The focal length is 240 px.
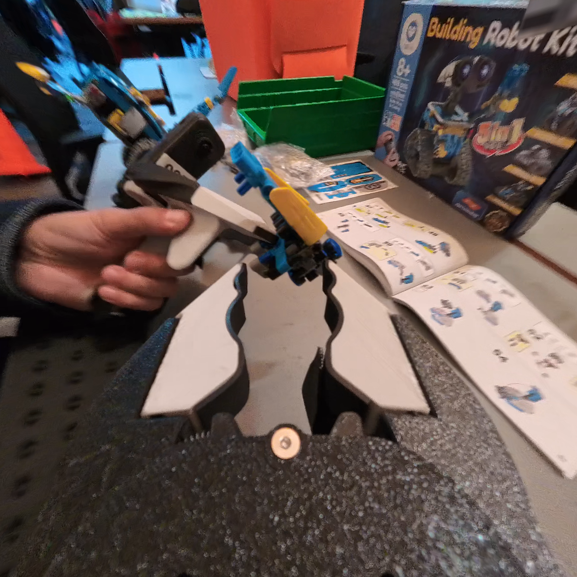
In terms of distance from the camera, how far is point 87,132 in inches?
31.07

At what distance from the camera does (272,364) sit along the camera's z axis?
0.229 metres

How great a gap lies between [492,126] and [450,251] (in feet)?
0.576

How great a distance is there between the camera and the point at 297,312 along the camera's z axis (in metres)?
0.269

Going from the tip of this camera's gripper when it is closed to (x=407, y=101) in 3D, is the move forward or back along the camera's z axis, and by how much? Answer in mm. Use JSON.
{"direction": "forward", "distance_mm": 266}

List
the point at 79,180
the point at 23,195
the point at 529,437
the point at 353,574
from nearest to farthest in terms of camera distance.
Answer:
the point at 353,574 → the point at 529,437 → the point at 79,180 → the point at 23,195

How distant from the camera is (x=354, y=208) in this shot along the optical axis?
39.8 cm

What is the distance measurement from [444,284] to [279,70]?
61.6cm

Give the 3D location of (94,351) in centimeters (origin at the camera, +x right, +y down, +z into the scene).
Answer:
(-16.8, 5.5, 21.0)

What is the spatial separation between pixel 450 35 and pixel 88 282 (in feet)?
1.711

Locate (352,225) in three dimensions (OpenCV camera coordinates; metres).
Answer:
(0.095, -0.094, 0.362)

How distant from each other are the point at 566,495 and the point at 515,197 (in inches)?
12.76

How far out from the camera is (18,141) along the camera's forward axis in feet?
5.733

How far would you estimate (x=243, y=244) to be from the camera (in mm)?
196

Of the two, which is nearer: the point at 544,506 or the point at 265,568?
the point at 265,568

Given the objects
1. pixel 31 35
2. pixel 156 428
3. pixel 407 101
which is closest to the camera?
pixel 156 428

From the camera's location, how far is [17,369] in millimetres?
194

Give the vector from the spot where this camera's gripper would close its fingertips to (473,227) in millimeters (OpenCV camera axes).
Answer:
(287, -80, 223)

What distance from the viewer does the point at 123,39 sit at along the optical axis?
7.052ft

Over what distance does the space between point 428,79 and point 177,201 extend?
43.8 centimetres

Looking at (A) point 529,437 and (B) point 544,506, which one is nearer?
(B) point 544,506

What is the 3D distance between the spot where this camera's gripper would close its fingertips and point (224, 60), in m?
0.866

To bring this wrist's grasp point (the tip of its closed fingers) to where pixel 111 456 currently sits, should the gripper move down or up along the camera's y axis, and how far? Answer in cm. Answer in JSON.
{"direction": "down", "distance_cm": 5.2}

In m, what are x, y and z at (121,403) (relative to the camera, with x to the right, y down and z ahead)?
(-0.044, 0.030, 0.063)

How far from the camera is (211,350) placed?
7.8 cm

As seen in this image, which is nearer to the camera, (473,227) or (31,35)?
(473,227)

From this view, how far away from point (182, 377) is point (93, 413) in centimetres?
2.1
